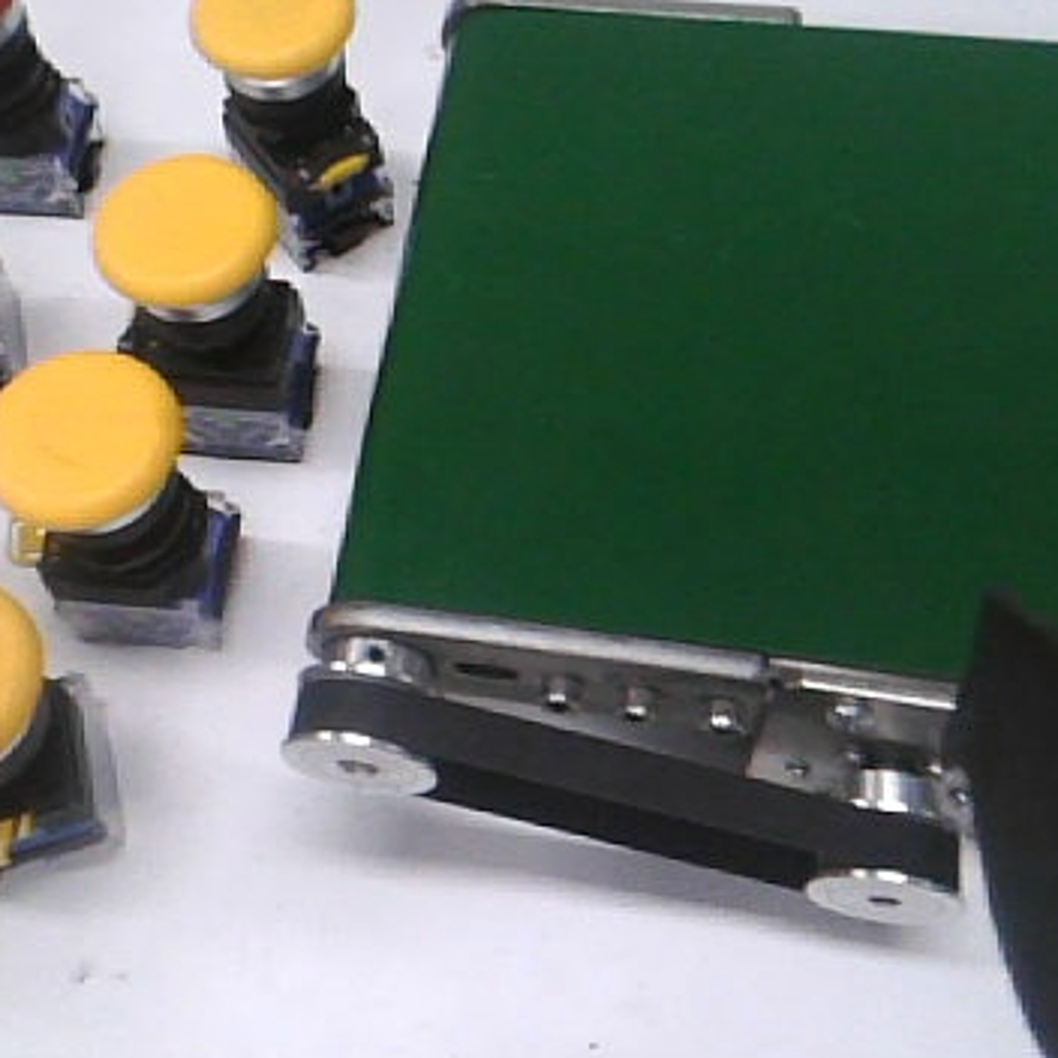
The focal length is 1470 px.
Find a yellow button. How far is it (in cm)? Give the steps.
Position in the image: (272, 16)
Endpoints: (190, 15), (353, 15)
Size in the image = 353 - 190 = 163 px
Actual size ≈ 3.7 cm
Depth = focal length * actual size / size in the image = 1470 * 3.7 / 163 = 33.4 cm
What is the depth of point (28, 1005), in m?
0.298
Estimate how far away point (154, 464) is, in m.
0.277
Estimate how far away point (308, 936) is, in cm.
30.2
